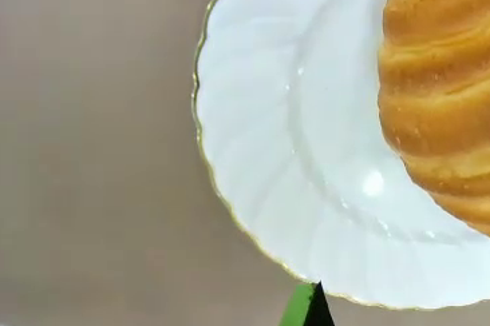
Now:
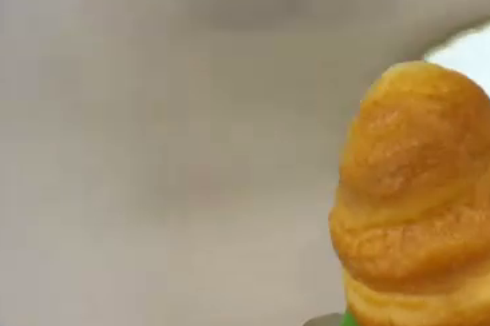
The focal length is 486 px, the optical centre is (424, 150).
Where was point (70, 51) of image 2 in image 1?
out of view
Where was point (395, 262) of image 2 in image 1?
moved
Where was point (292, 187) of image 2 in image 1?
[102, 55]
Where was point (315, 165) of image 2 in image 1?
[140, 21]
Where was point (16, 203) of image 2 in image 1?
out of view
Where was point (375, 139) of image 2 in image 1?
moved
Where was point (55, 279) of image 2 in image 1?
out of view
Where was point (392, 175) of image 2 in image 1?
moved
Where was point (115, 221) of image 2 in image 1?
out of view
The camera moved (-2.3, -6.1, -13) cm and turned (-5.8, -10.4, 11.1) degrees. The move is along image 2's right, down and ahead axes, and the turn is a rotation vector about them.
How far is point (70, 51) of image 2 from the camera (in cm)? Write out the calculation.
In image 1: out of view, so can't triangulate
Depth ≈ 24.8 cm
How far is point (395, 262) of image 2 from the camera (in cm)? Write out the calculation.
In image 1: it moved, so can't triangulate
Depth ≈ 9.2 cm
